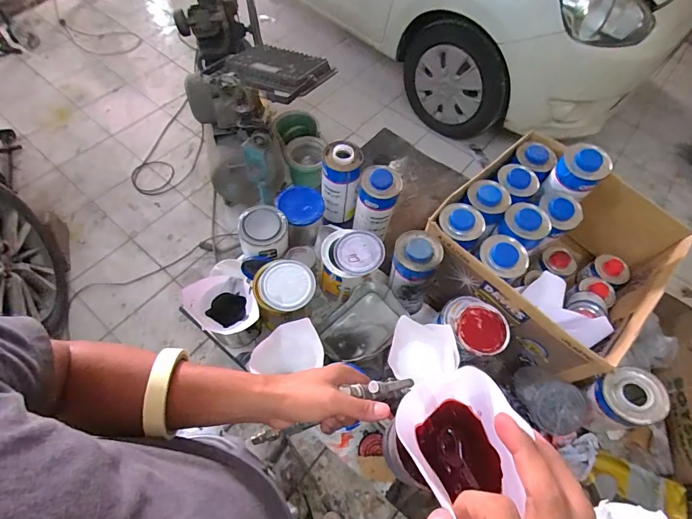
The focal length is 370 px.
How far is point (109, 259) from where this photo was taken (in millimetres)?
1739

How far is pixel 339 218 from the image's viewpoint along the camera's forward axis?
35.53 inches

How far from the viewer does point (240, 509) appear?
0.319 metres

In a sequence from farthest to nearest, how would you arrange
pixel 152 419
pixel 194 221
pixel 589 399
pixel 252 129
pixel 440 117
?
1. pixel 440 117
2. pixel 194 221
3. pixel 252 129
4. pixel 589 399
5. pixel 152 419

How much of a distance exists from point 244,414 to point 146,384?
105mm

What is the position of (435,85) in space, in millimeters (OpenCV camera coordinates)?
(496, -967, 2072)

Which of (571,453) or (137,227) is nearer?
(571,453)

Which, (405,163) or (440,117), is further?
(440,117)

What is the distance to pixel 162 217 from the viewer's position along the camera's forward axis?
6.040 ft

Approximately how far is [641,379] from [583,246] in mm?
409

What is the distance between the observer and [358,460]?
663mm

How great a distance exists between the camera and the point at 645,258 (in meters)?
0.789

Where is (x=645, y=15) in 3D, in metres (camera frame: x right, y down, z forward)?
(1.259, -1.025, 1.562)

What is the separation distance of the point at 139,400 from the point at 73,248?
5.794 feet

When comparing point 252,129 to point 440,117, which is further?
point 440,117

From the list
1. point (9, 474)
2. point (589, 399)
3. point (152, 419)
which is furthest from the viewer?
point (589, 399)

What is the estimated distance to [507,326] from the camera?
66.9cm

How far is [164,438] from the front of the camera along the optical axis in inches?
14.94

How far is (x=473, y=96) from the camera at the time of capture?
6.427 ft

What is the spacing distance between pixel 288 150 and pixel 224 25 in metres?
0.564

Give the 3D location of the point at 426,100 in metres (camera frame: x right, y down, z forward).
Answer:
(0.471, -0.929, 2.180)

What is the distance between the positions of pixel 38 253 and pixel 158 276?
0.441m

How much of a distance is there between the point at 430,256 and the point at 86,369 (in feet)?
1.687
